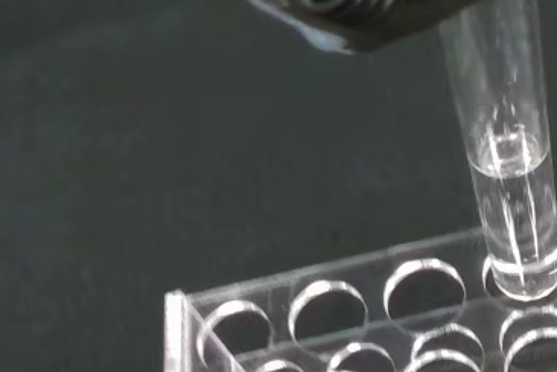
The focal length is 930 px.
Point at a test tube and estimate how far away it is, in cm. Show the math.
Location: (506, 150)
Opposite edges: (462, 135), (548, 126)
Size in pixels = sqrt((548 - 462)^2 + (135 - 126)^2) = 86 px
Real size: about 1.6 cm
Depth = focal length * real size / size in pixels = 930 * 1.6 / 86 = 17.3 cm
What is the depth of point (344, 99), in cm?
35.8
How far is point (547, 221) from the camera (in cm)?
19.7
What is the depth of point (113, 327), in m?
0.331
